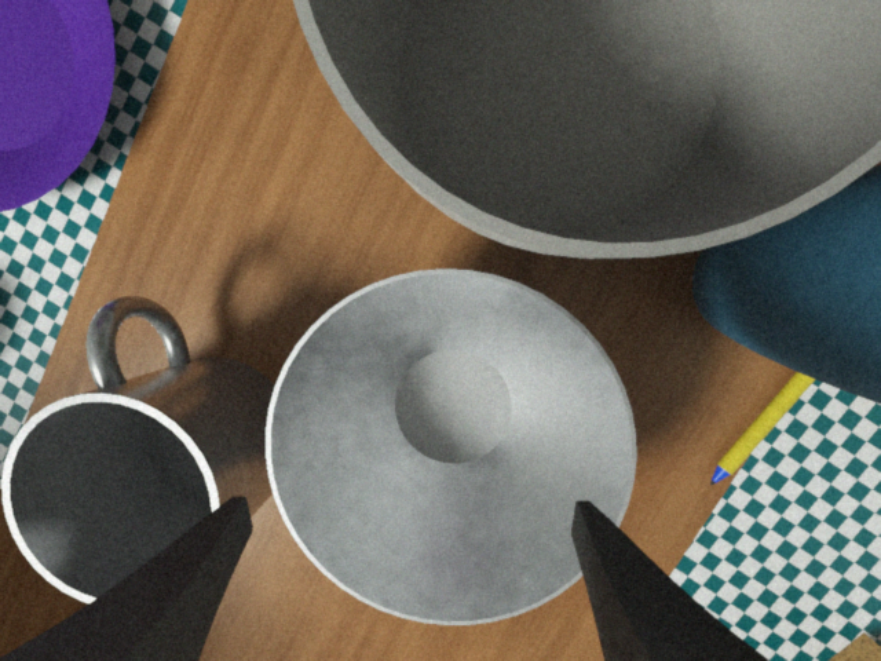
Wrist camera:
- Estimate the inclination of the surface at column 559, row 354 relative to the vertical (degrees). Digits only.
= 31
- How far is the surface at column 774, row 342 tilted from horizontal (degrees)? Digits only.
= 86
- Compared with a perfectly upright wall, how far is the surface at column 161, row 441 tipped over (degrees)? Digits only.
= 90
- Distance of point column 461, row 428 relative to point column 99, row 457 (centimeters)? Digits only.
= 18.3
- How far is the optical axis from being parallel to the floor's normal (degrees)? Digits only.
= 8
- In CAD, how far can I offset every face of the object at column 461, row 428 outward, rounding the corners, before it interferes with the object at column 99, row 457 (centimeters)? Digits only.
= 1.7
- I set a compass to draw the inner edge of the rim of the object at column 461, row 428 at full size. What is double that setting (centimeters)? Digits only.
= 14.2
